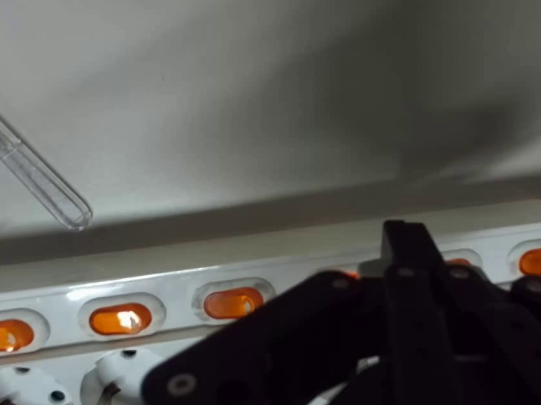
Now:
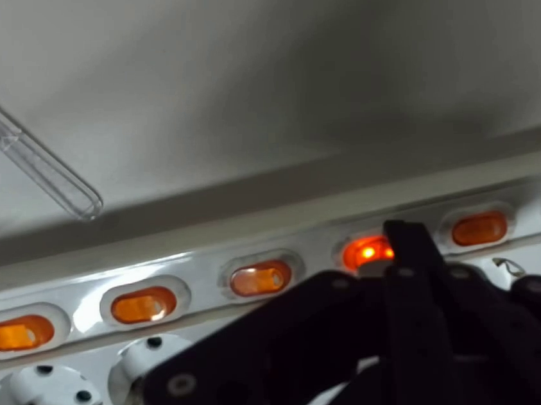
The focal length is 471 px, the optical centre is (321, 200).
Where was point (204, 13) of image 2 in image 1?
[203, 46]
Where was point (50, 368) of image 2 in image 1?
[27, 370]
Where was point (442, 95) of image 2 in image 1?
[425, 140]
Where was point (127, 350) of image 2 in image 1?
[102, 359]
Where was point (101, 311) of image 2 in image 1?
[79, 321]
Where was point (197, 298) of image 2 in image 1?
[172, 317]
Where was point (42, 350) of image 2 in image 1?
[21, 352]
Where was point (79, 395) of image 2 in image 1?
[54, 395]
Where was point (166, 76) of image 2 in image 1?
[163, 102]
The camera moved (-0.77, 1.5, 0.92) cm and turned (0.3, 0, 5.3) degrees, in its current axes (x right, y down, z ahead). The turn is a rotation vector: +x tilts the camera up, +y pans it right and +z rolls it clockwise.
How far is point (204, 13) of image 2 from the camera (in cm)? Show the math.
In image 1: (203, 46)
Lens distortion: small
Corrected for the turn = (203, 46) rotated by (-0.3, 0, -5.3) degrees = (190, 60)
Parallax in y = 60 − 13 = 47 px
Pixels from centre = 60 − 200 = -140 px
Depth = (focal length × move down − pixels from centre × move ahead) / parallax = (471 × 1.5 − (-140) × 0.92) / 47 = (706.5 − (-128.8)) / 47 = 835.3 / 47 = 17.8 cm
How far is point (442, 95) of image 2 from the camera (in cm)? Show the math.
In image 1: (425, 140)
Lens distortion: small
Corrected for the turn = (425, 140) rotated by (-0.3, 0, -5.3) degrees = (419, 133)
Parallax in y = 133 − 95 = 38 px
Pixels from centre = 133 − 200 = -67 px
Depth = (focal length × move down − pixels from centre × move ahead) / parallax = (471 × 1.5 − (-67) × 0.92) / 38 = (706.5 − (-61.64)) / 38 = 768.14 / 38 = 20.2 cm
